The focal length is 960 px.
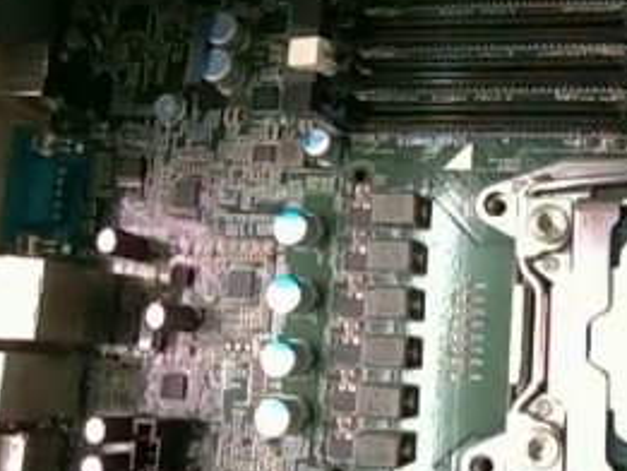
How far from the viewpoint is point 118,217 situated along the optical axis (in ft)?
0.79

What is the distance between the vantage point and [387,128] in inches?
8.47

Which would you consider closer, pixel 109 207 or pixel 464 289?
pixel 464 289

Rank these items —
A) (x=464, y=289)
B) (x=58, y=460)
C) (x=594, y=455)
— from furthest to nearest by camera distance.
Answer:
1. (x=58, y=460)
2. (x=464, y=289)
3. (x=594, y=455)

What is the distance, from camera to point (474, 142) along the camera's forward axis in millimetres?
209

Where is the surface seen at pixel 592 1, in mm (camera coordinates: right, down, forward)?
(61, -52, 202)

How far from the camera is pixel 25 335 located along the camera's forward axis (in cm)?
21.0

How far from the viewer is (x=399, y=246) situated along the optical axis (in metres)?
0.20

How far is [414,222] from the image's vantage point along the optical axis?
206 mm

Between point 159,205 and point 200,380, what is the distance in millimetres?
43

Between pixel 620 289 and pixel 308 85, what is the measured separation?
7.8cm

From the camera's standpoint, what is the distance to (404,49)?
21.8 centimetres

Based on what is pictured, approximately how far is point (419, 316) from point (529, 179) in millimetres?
38

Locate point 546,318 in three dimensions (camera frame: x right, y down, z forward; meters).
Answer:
(0.048, 0.017, 0.193)

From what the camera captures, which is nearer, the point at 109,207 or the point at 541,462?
the point at 541,462

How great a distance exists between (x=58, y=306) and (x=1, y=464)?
0.04 meters

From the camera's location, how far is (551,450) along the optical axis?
0.616 feet
